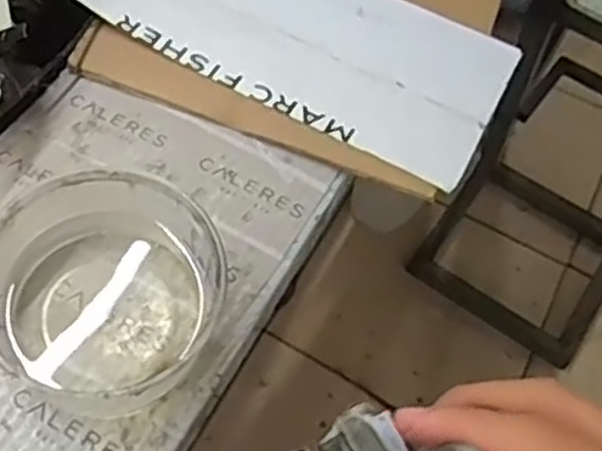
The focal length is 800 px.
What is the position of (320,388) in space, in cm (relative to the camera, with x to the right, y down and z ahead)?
(2.8, 25.4, 128.3)

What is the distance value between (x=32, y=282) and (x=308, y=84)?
0.681 feet

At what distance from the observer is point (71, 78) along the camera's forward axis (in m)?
0.50

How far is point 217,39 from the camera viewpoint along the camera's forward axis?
513 millimetres

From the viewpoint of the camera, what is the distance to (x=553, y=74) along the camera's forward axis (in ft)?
4.21

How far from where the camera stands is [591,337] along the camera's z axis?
4.535 feet

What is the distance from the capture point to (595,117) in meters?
1.49

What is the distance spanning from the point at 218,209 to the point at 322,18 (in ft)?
0.51

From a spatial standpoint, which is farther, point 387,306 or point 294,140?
point 387,306

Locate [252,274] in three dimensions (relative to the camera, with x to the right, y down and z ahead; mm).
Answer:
(-28, 27, 449)

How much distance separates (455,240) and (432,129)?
0.95 m

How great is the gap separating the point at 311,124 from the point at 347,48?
0.06 m

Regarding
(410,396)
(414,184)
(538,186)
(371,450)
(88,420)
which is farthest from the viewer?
(538,186)

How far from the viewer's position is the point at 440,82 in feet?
1.68

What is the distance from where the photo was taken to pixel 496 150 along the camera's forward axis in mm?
1446

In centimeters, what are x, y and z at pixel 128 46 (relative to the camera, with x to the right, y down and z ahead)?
(-11.3, -11.7, 50.7)

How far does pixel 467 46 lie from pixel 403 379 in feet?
2.85

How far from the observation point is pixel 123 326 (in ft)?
1.35

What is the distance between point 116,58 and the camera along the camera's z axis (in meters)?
0.50

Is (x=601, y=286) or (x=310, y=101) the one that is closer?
(x=310, y=101)

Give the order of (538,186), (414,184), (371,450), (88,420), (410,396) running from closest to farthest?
(371,450)
(88,420)
(414,184)
(410,396)
(538,186)

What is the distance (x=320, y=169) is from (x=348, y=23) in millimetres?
110
